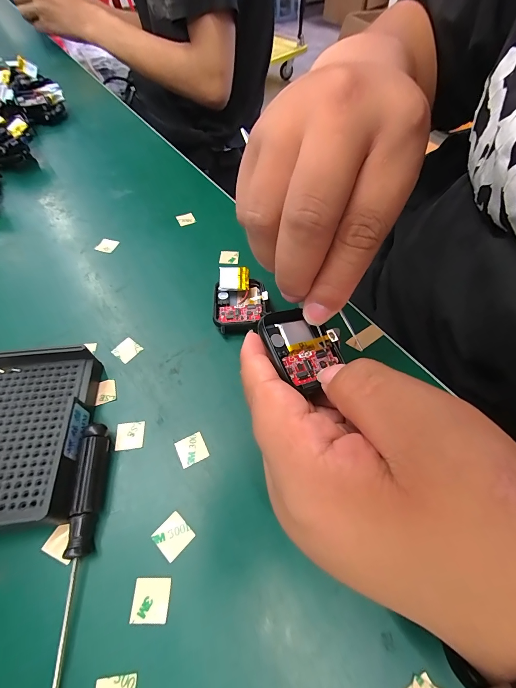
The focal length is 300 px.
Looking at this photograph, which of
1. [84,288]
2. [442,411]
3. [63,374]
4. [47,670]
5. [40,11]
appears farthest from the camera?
[40,11]

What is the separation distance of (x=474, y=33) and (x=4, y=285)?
39.6 cm

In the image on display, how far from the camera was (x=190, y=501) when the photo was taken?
0.509 feet

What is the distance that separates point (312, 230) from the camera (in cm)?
11.7

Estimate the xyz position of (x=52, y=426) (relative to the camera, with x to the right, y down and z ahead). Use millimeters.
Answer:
(-109, 44, 161)

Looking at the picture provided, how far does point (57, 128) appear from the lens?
389 millimetres

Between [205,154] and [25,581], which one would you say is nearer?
[25,581]

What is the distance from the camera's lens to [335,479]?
0.09m

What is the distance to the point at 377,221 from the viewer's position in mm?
123

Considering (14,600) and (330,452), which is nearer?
(330,452)

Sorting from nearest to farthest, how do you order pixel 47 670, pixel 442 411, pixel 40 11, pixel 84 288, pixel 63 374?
pixel 442 411 → pixel 47 670 → pixel 63 374 → pixel 84 288 → pixel 40 11

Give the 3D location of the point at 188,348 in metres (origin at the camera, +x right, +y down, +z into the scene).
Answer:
(-0.047, 0.003, 0.205)

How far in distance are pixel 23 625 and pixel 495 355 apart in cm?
28.0

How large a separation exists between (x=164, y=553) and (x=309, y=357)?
0.11 meters

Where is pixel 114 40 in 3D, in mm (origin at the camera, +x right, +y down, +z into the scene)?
(-251, -530, 530)

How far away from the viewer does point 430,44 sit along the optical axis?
249mm

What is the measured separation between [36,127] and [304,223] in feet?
1.48

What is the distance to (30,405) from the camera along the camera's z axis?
0.17 meters

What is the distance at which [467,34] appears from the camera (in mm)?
223

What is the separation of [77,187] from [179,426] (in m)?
0.28

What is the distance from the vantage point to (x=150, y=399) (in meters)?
0.18

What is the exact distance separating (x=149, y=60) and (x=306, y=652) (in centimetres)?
77.9

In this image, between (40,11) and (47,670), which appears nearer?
(47,670)
